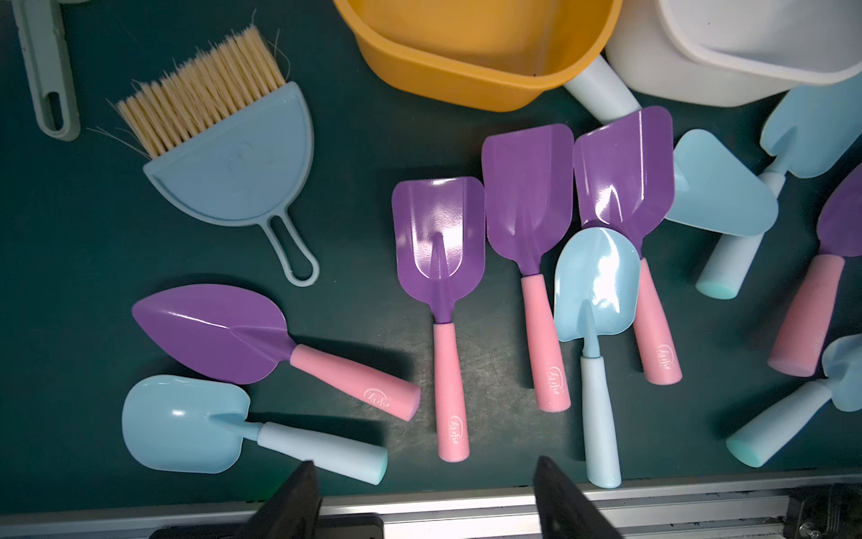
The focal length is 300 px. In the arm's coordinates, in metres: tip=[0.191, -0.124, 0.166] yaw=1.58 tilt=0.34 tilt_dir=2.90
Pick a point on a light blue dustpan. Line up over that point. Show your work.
Light blue dustpan: pixel (233, 168)
Going straight down, the gripper lands at: (410, 322)
Error right in the picture ≈ -0.125 m
Error up in the picture ≈ 0.111 m
Picture right, in the arm's axes = (cos(yaw), sin(yaw)) = (cos(1.58), sin(1.58)) = (-0.009, 1.000)
Picture up, in the arm's axes = (-sin(yaw), cos(yaw)) = (-1.000, -0.009)
Move = error right × picture right + error up × picture up = -0.125 × (-0.009, 1.000) + 0.111 × (-1.000, -0.009) = (-0.110, -0.126) m
Target = tip + move = (0.191, -0.124) + (-0.110, -0.126) = (0.081, -0.250) m
Length of the move = √((-0.110)² + (-0.126)²) = 0.167 m
Lined up already (within 0.02 m)? 0.167 ≥ 0.02, so no
